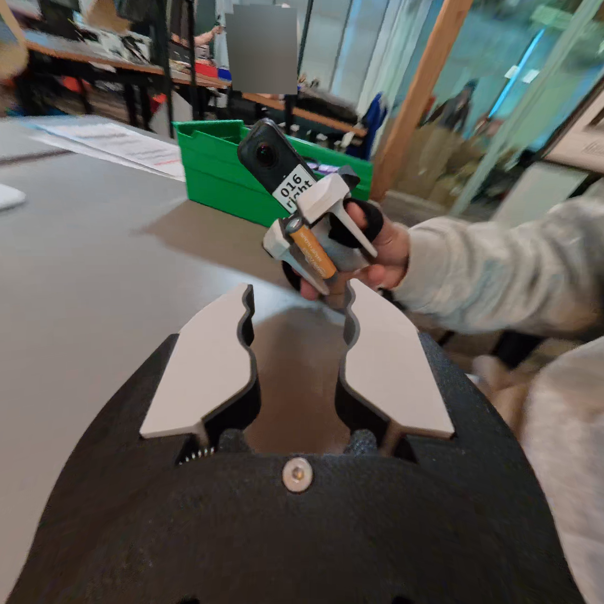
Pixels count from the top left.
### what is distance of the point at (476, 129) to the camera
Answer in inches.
156.0

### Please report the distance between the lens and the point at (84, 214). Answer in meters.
0.307

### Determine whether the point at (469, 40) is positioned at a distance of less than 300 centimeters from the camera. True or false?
False.

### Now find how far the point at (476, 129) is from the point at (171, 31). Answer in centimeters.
467.0

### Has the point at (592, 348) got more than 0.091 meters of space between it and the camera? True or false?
True.

